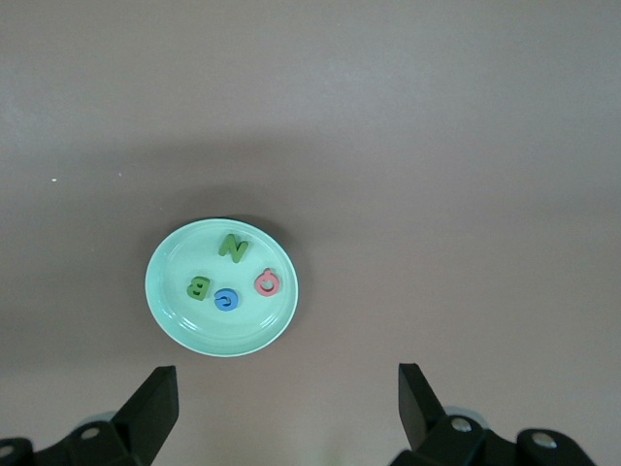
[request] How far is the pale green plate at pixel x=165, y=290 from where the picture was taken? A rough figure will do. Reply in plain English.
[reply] From where the picture was taken, the pale green plate at pixel x=165, y=290 is about 50 centimetres away.
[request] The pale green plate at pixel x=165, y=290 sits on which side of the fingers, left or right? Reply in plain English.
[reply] Aligning the TCP with the pale green plate at pixel x=165, y=290 requires a shift to the left.
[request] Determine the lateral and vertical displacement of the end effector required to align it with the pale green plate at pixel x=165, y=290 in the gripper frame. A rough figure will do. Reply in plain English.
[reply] The sideways and vertical offset from the gripper's axis to the pale green plate at pixel x=165, y=290 is 18 centimetres left and 6 centimetres down.
